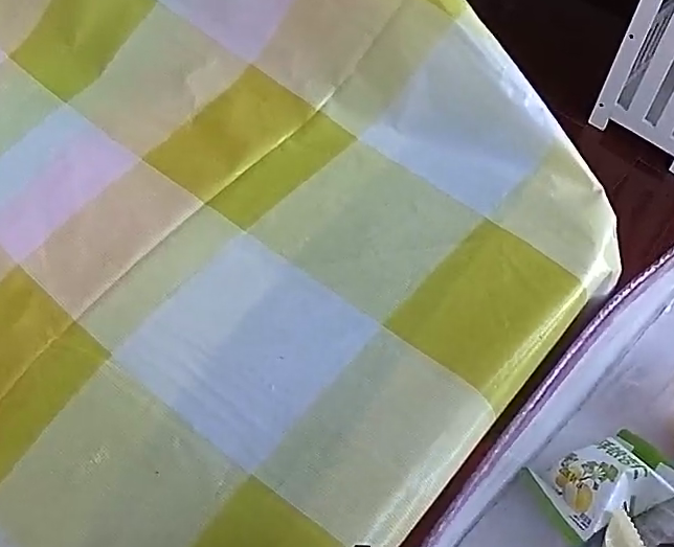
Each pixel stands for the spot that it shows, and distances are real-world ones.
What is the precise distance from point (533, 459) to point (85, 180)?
0.237 m

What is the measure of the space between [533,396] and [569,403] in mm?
81

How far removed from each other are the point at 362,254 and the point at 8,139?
156mm

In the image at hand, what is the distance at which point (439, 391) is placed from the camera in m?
0.171

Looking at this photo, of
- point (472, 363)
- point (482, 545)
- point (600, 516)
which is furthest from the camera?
point (482, 545)

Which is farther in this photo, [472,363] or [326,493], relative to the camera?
[472,363]

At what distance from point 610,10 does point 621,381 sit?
1.543m

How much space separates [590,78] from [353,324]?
4.335ft

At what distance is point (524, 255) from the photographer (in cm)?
20.1

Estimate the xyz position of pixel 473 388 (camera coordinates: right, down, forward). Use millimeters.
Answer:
(37, 32, 172)

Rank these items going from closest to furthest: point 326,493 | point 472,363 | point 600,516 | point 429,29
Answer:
1. point 326,493
2. point 472,363
3. point 429,29
4. point 600,516

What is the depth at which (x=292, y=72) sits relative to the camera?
0.781 ft

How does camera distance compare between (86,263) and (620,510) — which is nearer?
(86,263)

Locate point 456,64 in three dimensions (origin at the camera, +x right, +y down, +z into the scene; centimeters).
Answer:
(3.8, -7.5, 21.9)

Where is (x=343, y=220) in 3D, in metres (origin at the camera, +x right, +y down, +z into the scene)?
(0.002, -0.017, 0.208)

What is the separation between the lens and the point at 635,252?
99.9 cm

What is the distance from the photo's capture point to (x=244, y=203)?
21.1 centimetres

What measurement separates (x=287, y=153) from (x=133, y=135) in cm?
6.0

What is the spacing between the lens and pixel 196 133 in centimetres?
23.0

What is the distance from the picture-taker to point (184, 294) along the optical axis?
19.0 centimetres

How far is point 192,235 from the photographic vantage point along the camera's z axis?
8.00 inches

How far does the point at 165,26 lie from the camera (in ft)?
0.810

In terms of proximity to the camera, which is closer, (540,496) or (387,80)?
(387,80)
